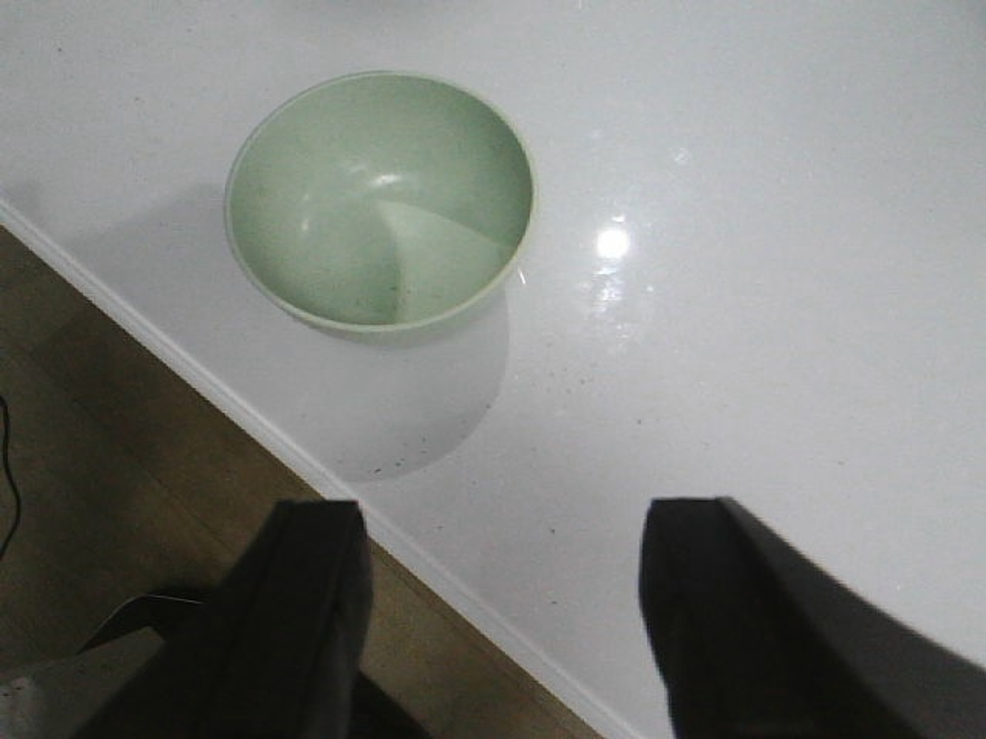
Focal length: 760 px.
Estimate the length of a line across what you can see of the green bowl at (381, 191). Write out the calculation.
Physical size ≈ 13.0 cm
Edges: (227, 202), (532, 202)
Apparent size = 532 − 227 = 305 px
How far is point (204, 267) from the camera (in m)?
0.383
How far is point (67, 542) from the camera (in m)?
1.023
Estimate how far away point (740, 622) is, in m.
0.084
